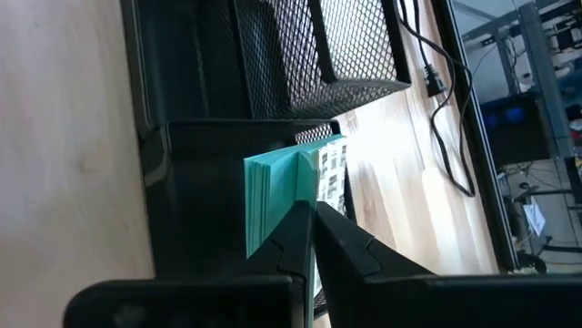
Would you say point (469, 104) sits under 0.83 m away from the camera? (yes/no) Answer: Yes
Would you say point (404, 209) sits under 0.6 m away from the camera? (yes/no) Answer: Yes
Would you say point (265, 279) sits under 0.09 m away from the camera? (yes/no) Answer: Yes
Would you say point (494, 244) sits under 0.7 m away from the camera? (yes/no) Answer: Yes
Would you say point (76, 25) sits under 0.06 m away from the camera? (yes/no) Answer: No
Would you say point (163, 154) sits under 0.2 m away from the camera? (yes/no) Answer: Yes
